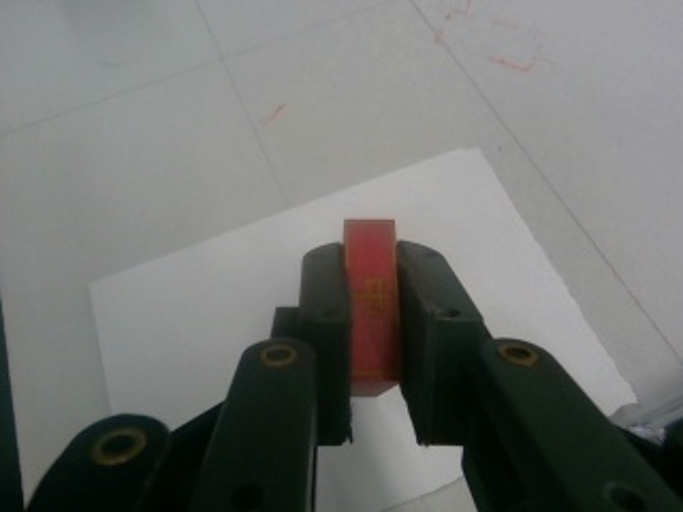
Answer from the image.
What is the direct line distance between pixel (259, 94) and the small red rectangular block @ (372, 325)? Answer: 5.4 inches
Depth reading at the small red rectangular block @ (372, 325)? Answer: 3.6 inches
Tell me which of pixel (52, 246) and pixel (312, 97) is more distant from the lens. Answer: pixel (312, 97)
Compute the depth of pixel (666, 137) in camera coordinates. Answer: 7.1 inches
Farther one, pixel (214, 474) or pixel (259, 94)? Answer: pixel (259, 94)
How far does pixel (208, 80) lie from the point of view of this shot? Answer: 7.9 inches
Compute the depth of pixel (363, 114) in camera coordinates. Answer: 7.5 inches
